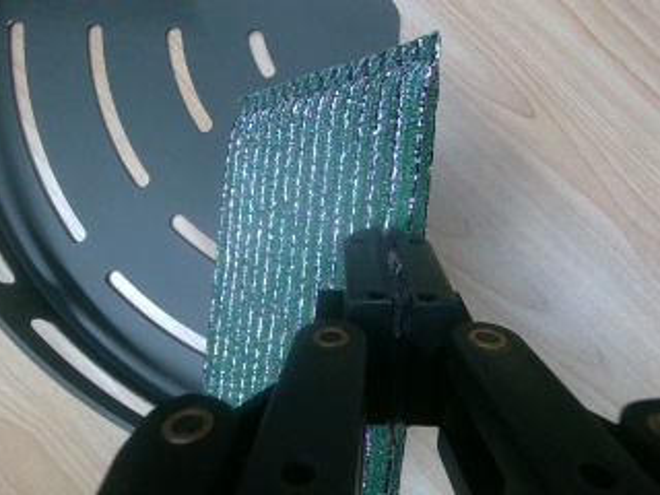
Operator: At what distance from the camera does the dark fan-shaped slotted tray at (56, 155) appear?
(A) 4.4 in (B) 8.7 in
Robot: (B) 8.7 in
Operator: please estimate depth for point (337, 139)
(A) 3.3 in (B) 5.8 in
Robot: (B) 5.8 in
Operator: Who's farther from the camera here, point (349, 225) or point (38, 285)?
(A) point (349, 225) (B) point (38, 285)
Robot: (B) point (38, 285)
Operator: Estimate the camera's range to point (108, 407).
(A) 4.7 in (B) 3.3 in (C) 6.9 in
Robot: (C) 6.9 in
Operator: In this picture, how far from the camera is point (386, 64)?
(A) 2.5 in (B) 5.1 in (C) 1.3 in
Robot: (B) 5.1 in
